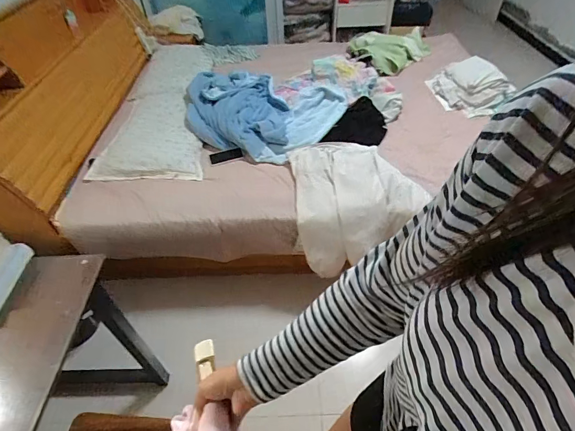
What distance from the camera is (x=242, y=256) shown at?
148.6 centimetres

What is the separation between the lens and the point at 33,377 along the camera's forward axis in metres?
1.270

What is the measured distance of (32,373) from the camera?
127.1cm

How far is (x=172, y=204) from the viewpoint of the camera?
1.397 meters

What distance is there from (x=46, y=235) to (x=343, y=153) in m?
1.264

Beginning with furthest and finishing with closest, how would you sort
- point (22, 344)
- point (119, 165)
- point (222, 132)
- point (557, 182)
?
1. point (222, 132)
2. point (119, 165)
3. point (22, 344)
4. point (557, 182)

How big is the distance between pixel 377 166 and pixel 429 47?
1521 millimetres

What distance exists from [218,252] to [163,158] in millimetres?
502

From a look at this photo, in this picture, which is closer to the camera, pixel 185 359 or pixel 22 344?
pixel 22 344

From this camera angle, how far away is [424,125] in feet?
5.755

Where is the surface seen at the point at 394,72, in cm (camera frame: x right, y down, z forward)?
(66.2, -88.2, 213.2)

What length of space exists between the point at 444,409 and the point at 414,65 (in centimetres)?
237.8

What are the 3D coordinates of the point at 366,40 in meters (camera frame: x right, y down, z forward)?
(0.531, -1.173, 2.309)

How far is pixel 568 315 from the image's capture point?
0.172 m

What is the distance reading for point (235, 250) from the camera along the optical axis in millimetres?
1455

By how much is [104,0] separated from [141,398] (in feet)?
7.247

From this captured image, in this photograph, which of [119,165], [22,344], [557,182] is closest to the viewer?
[557,182]

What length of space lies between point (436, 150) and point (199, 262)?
1227 millimetres

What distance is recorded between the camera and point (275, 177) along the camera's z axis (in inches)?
59.50

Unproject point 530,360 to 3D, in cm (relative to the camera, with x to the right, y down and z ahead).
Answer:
(13.0, 7.7, 18.4)

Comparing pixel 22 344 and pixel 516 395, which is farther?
pixel 22 344

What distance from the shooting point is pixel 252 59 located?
7.903ft

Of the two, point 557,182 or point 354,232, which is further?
point 354,232
